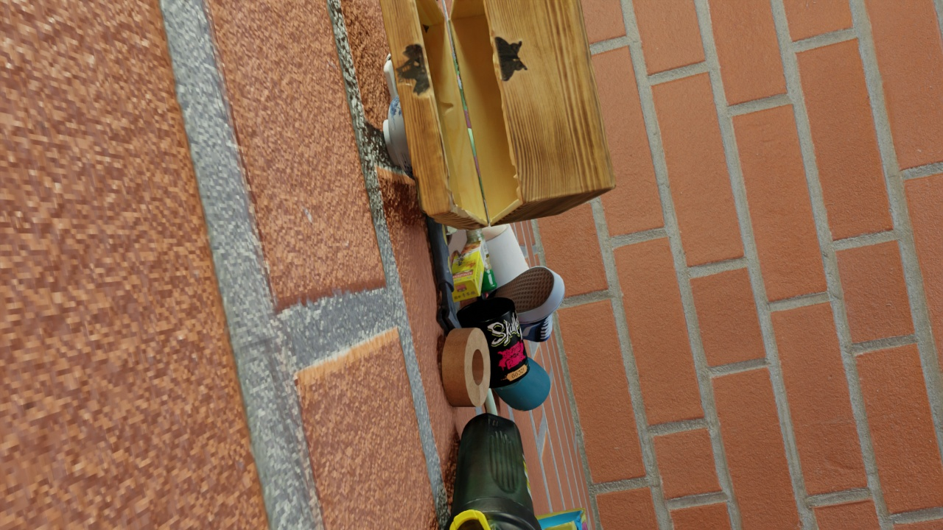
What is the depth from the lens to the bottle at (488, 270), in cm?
106.7
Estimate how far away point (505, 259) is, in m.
1.093
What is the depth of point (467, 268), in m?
0.960
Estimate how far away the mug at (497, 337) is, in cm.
91.1
